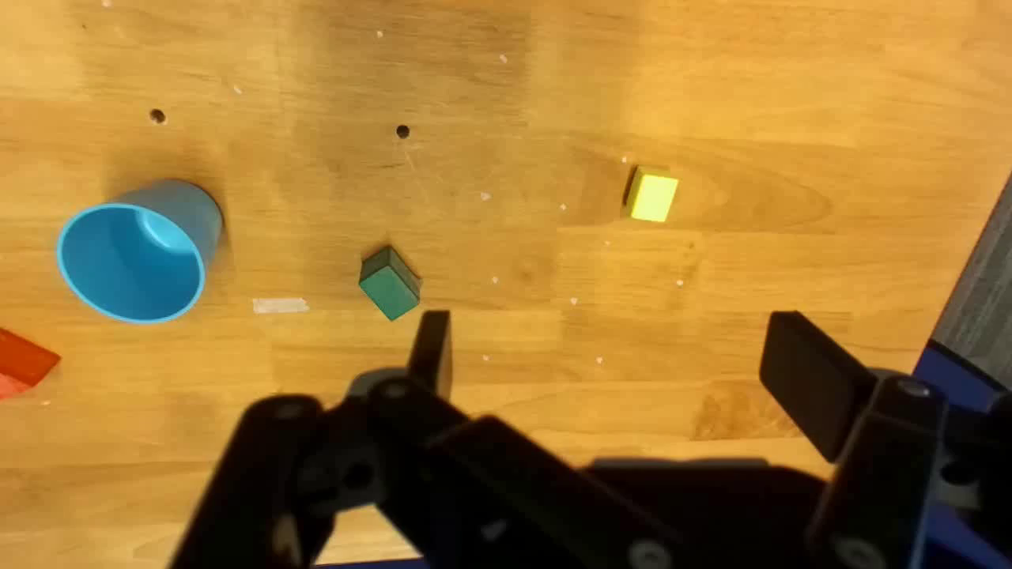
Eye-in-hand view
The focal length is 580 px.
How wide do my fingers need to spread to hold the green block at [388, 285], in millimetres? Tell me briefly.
Looks like 52 millimeters.
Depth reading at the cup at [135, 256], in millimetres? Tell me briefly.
Somewhere near 387 millimeters.
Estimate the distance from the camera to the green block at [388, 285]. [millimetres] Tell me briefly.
420 millimeters.
